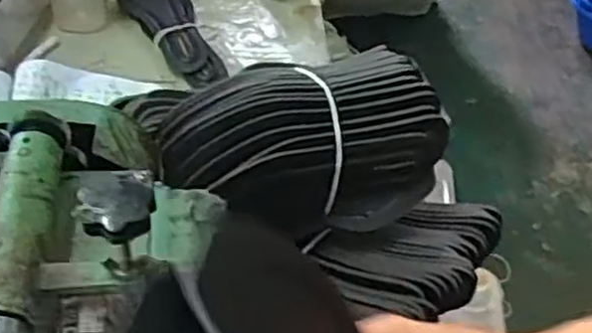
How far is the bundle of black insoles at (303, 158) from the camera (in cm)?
63.1
